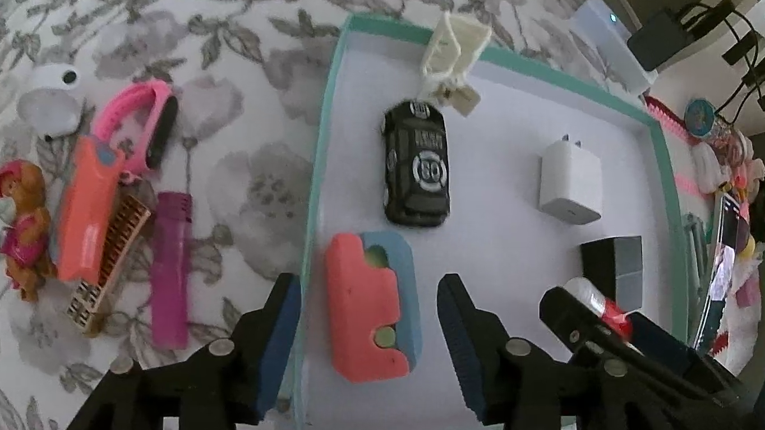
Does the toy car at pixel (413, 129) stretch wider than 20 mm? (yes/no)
Yes
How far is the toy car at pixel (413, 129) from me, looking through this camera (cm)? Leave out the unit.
17.8
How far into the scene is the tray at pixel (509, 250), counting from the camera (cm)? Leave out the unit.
19.3
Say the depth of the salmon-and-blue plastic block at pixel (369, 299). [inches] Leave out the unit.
5.9
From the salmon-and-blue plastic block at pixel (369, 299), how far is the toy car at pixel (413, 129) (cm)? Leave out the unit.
8.9
